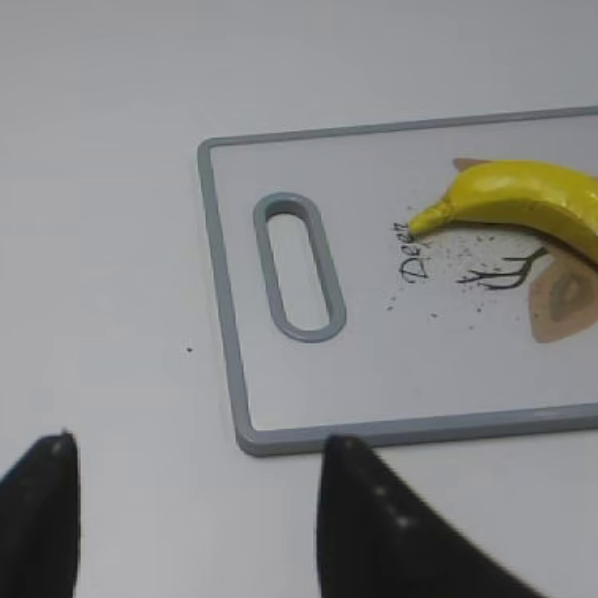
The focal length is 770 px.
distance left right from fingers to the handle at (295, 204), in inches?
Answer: Probably 2.4 inches right.
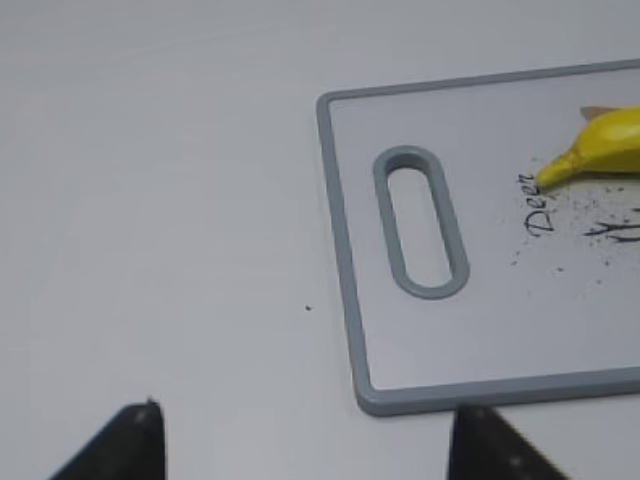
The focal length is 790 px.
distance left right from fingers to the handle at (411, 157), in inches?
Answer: Probably 2.6 inches right.
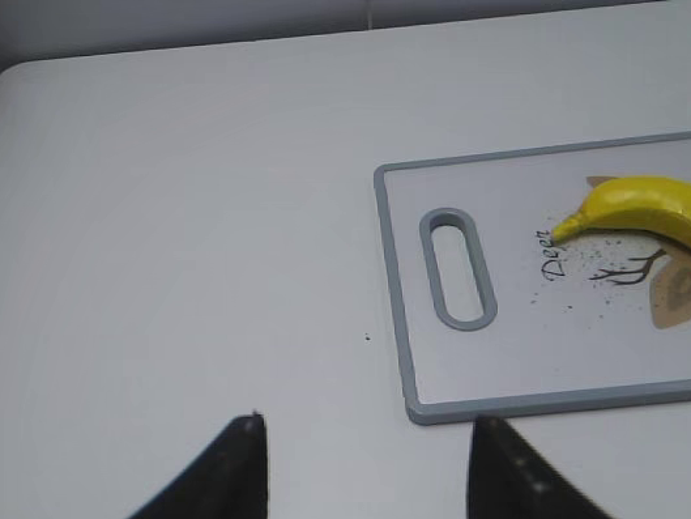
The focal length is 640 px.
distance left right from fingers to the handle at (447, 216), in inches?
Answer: Probably 2.4 inches right.
